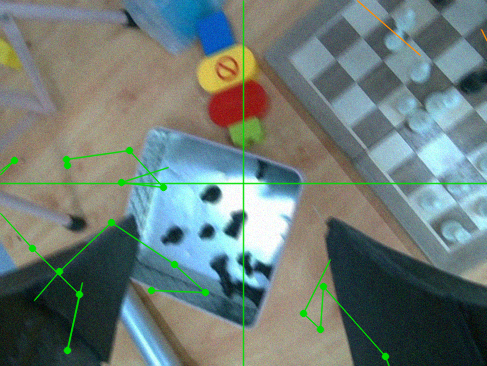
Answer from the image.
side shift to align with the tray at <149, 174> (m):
0.099 left
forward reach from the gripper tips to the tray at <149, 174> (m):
0.172
